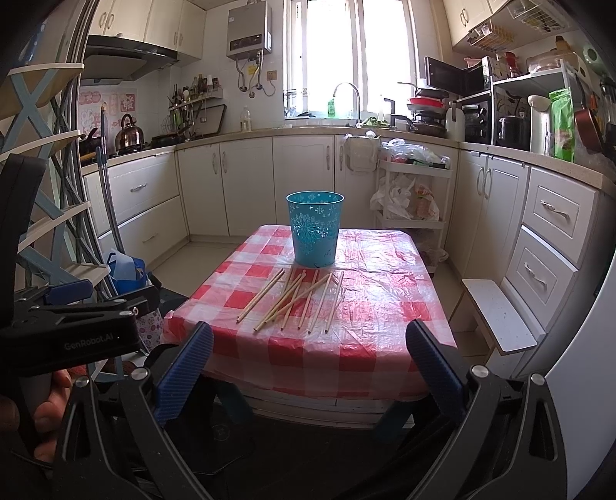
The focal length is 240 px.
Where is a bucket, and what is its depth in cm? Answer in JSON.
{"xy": [313, 210], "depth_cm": 49.0}
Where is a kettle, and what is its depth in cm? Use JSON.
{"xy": [129, 139], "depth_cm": 114.4}
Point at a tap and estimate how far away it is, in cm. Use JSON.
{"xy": [356, 89], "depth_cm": 144.9}
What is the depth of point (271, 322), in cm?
39.2
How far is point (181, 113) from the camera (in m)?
1.57
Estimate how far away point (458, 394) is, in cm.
6.3
